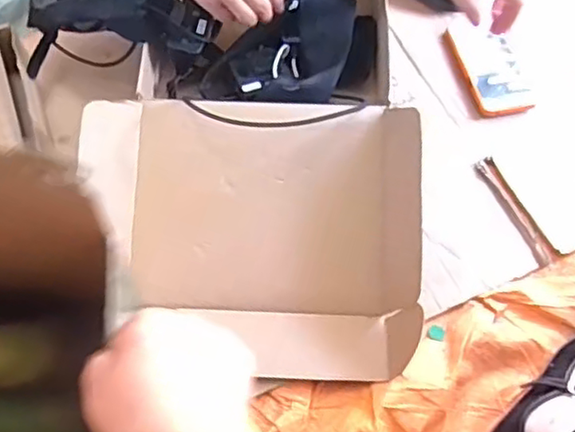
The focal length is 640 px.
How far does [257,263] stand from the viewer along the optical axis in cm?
80.1

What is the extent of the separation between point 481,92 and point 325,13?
246 mm

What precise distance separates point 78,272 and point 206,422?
7.01 inches

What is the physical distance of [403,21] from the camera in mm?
962

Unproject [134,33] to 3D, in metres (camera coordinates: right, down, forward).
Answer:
(-0.206, -0.246, 0.838)

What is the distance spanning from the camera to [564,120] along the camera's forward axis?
2.963ft

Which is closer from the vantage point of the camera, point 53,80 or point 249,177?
point 249,177

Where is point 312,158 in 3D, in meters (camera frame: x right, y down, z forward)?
(0.030, -0.072, 0.788)

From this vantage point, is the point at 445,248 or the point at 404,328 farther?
the point at 445,248

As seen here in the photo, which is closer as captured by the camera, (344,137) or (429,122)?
(344,137)

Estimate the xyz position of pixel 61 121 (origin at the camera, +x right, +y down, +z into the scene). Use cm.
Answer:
(-32.9, -13.7, 90.6)

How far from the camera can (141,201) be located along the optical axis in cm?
78.2

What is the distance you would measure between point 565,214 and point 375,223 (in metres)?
0.262

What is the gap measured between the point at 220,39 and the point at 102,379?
2.181 ft

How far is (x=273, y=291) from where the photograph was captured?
80.4 centimetres

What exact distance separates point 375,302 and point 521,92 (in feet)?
1.235

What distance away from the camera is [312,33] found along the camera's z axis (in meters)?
0.901

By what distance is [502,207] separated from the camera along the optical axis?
0.848 m

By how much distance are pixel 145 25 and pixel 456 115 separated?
0.443m

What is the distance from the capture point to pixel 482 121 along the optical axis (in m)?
0.895

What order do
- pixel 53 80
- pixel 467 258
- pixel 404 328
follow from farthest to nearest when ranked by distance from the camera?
1. pixel 53 80
2. pixel 467 258
3. pixel 404 328

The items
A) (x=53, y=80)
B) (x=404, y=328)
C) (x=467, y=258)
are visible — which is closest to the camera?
(x=404, y=328)

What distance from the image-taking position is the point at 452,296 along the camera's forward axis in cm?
80.2
